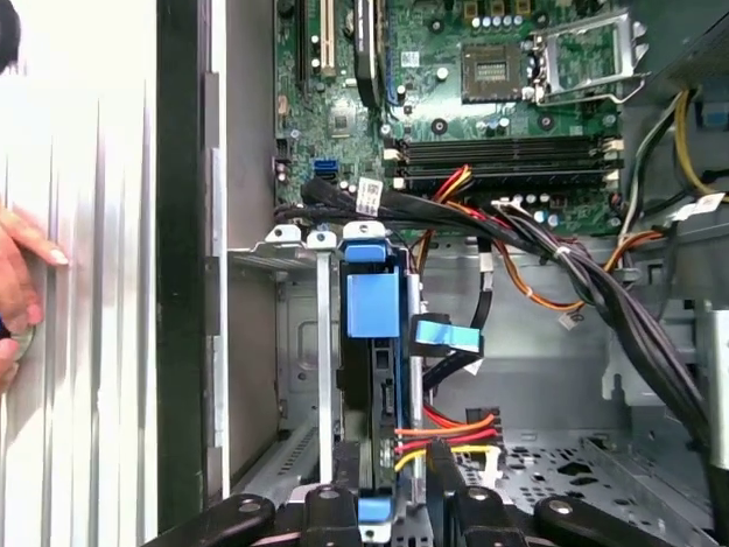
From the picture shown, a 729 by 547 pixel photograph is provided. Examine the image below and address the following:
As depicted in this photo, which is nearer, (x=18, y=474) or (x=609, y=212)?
(x=609, y=212)

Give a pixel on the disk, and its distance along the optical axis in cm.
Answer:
(373, 293), 19.2 cm

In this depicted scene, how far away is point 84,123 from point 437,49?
11.32 inches

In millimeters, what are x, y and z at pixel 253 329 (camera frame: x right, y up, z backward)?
(-71, -36, -295)

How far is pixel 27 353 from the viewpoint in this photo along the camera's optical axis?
0.37m

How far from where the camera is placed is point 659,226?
282 mm

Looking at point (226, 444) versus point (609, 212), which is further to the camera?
point (609, 212)

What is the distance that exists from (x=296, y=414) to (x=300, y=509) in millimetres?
244

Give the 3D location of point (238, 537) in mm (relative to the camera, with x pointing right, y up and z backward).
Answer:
(-26, -54, -93)

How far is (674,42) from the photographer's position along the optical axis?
0.27 m

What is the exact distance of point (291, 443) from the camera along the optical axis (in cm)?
29.3

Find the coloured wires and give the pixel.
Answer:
[449,436]

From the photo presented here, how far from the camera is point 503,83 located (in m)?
0.33

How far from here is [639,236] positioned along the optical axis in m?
0.29

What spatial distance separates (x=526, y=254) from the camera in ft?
1.11

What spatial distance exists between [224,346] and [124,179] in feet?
0.83

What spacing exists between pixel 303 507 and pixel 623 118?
1.128ft

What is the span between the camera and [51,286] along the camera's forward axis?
0.37 meters

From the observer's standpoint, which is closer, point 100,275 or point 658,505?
point 658,505
